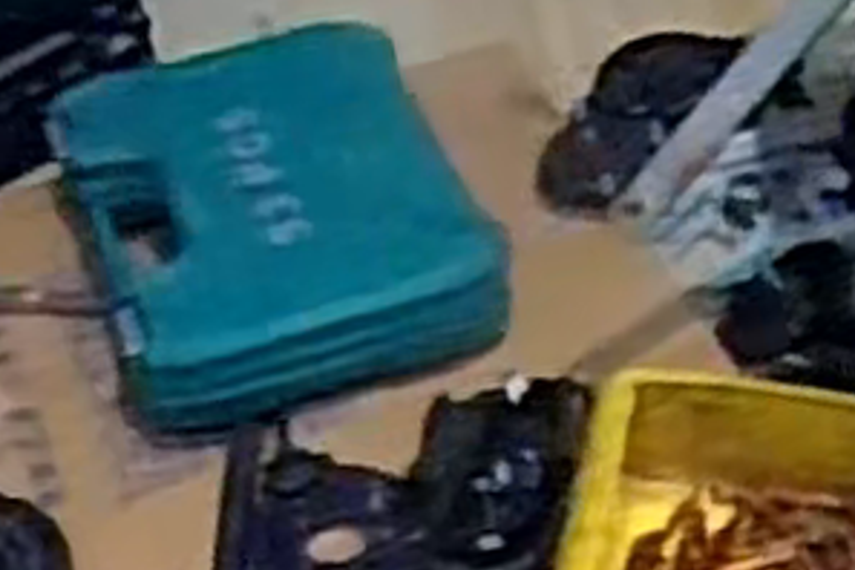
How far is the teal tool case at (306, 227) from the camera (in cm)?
107.5
